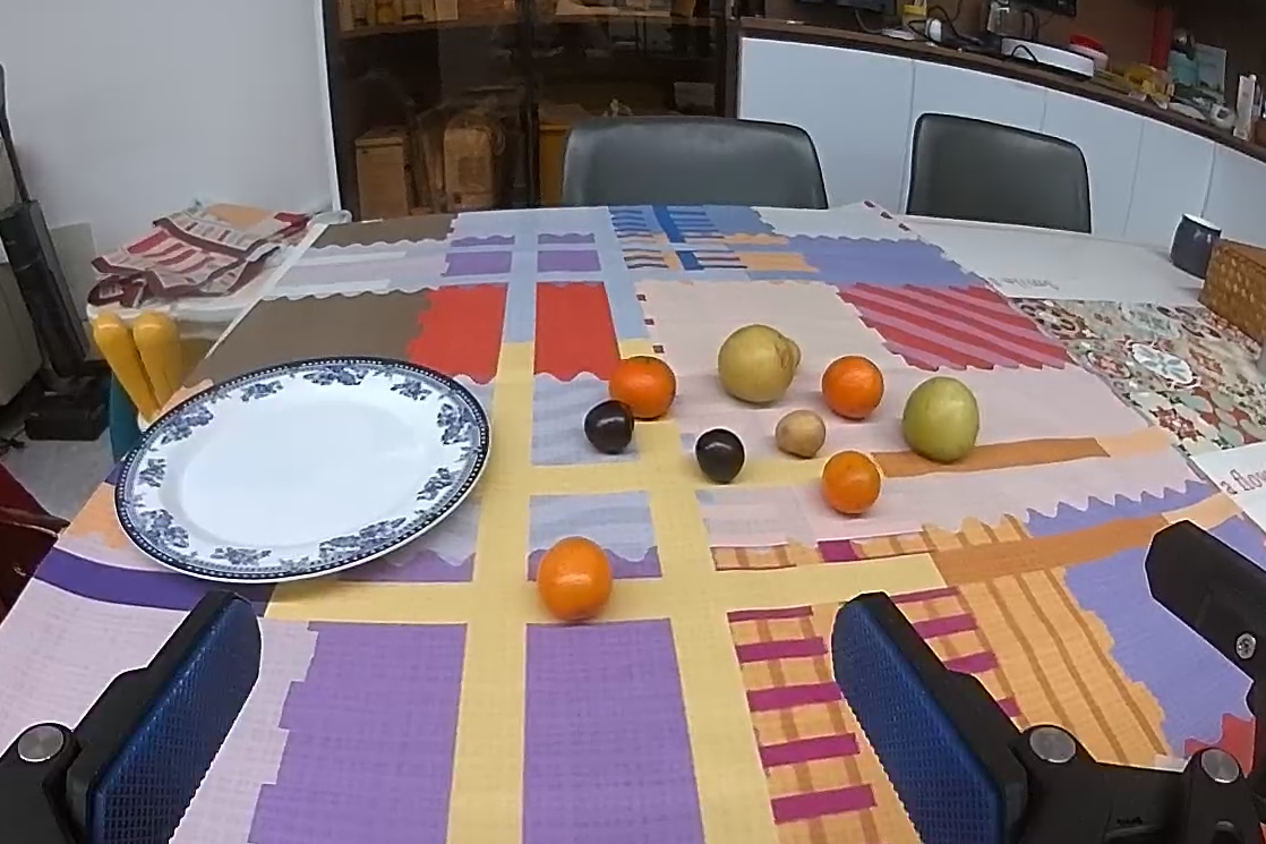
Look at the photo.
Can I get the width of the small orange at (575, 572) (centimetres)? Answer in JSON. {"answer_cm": 3.1}
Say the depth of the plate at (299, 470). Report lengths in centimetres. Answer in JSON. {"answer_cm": 37.6}
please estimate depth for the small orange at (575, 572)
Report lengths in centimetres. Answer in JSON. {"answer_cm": 27.7}
